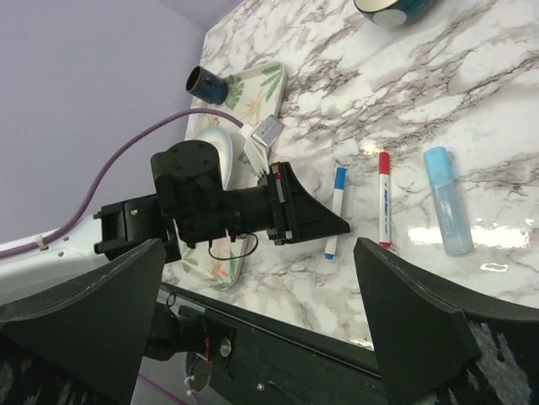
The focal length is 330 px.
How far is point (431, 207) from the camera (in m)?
0.37
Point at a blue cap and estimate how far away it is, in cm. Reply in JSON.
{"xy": [436, 158], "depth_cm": 36.0}
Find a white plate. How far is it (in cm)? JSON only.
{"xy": [214, 135], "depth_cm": 68.3}
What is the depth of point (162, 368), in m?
0.72
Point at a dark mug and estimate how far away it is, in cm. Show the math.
Position in the image: (206, 86)
Endpoints: (189, 76), (226, 97)
Size in the image = √((226 - 189)² + (97 - 76)²) = 43 px
Physical size ≈ 9.7 cm
Distance = focal length · physical size / size in the image = 330 · 9.7 / 43 = 74.4 cm
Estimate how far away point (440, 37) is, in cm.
40.8
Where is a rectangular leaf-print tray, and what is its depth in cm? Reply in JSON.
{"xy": [257, 88], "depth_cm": 67.7}
